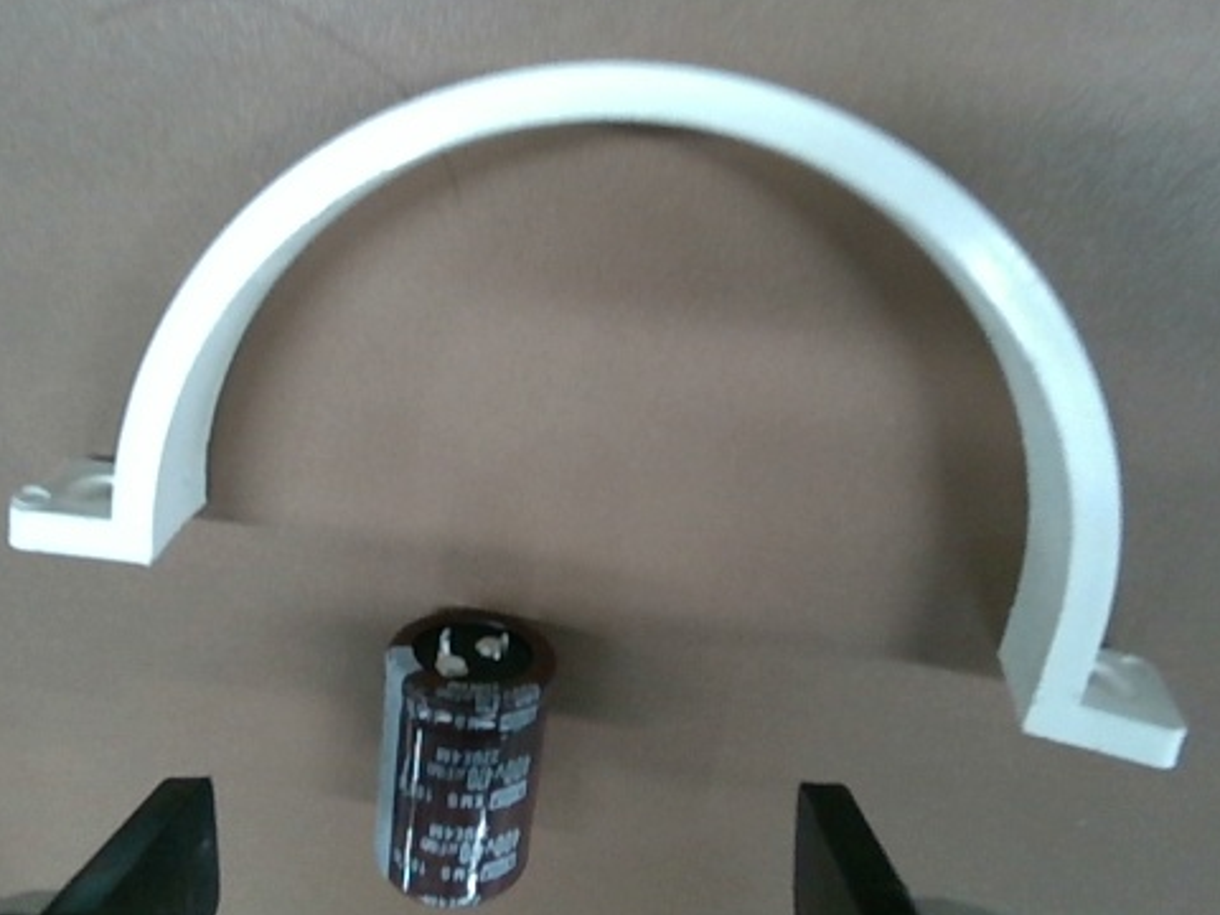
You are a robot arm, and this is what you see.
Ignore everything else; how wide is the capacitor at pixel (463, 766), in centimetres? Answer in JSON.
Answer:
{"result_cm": 2.7}
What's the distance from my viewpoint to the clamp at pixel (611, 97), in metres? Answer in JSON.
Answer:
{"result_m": 0.134}
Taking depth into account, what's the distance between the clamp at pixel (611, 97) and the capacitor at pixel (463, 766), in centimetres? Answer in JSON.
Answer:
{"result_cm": 11.0}
